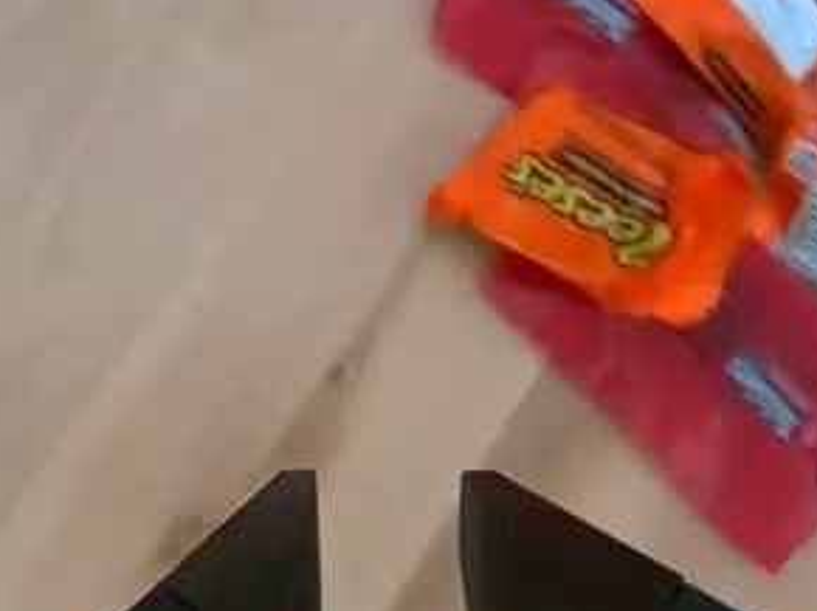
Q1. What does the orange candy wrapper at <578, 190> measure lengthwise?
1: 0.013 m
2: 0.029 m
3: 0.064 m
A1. 3

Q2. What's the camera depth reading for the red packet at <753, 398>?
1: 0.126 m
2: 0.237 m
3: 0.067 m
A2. 2

